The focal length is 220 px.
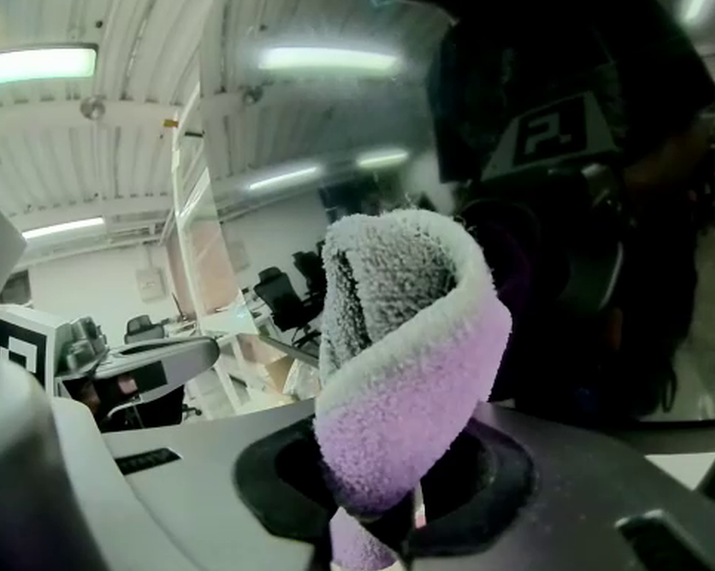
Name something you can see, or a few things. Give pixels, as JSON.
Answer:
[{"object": "purple cloth", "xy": [410, 343]}]

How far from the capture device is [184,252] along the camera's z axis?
83.7cm

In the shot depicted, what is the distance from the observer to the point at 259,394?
923 millimetres

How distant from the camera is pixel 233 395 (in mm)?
930

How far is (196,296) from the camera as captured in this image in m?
0.856

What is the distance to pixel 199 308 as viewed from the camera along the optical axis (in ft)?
2.830
